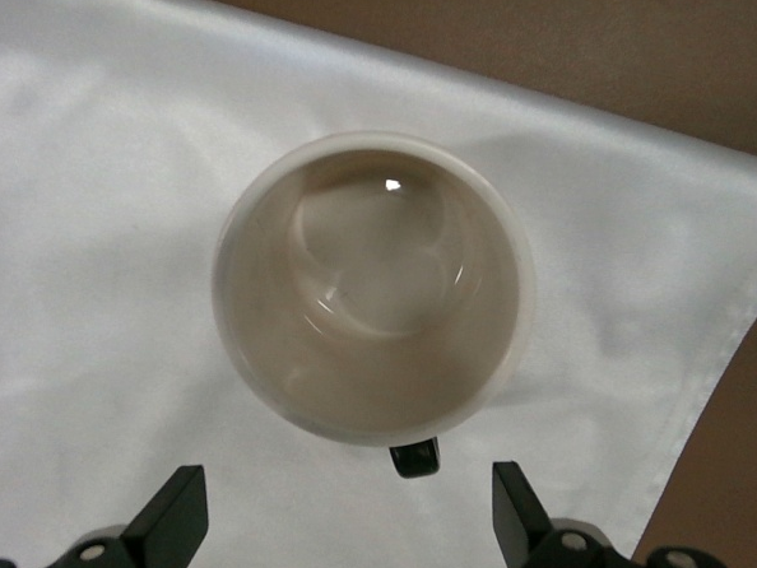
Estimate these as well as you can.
Q1. Could you work out the 3D offset from the gripper's fingertips to the cup? Three numbers please, in inches, along the camera axes: x right, y up, z backward.
A1. (0.3, 2.6, -2.7)

